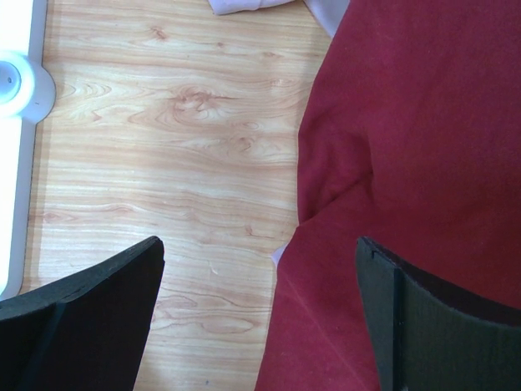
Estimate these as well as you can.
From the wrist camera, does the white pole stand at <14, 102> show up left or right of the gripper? left
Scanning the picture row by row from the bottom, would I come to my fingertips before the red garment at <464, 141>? yes
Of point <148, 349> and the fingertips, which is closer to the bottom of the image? point <148, 349>
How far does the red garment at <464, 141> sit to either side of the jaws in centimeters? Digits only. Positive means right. 9.5
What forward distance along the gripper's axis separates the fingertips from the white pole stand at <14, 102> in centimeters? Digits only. 16.5
